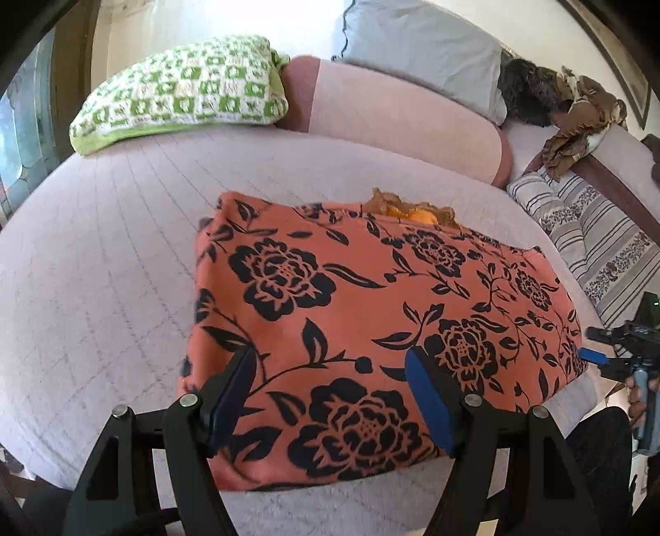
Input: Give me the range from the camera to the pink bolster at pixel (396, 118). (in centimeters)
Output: roughly 55.0 cm
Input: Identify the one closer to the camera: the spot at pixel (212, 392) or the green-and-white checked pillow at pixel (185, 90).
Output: the spot at pixel (212, 392)
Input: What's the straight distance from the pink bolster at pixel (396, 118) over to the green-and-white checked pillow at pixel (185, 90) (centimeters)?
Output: roughly 51.3 cm
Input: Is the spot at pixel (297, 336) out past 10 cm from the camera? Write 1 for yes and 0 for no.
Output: 1
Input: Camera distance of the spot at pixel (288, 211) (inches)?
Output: roughly 9.4 in
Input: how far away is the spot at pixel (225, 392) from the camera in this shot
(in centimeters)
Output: roughly 7.7 cm
